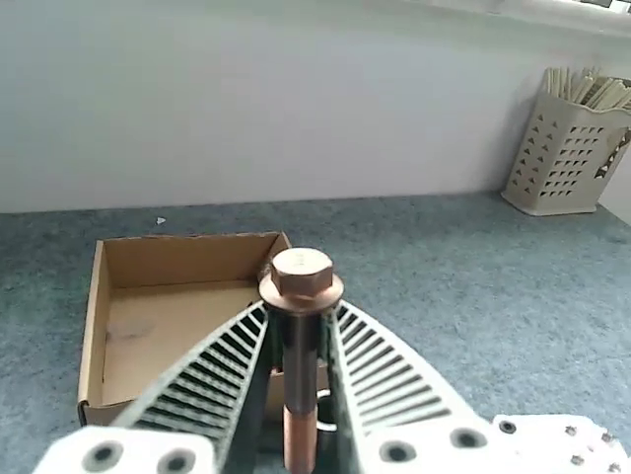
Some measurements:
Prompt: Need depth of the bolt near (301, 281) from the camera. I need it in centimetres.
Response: 11.5

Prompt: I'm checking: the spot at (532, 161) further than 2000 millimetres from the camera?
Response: Nope.

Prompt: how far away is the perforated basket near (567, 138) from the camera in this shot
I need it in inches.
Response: 22.6

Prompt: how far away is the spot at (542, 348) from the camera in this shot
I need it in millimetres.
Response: 402

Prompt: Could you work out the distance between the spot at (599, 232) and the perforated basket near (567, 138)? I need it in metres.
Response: 0.151

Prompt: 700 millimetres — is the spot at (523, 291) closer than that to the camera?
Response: Yep.

